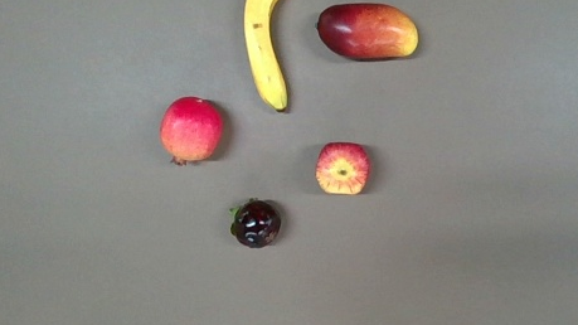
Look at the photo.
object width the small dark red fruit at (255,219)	6.0 cm
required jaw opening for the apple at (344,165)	6.3 cm
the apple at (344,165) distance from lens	58.2 cm
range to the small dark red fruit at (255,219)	60.8 cm
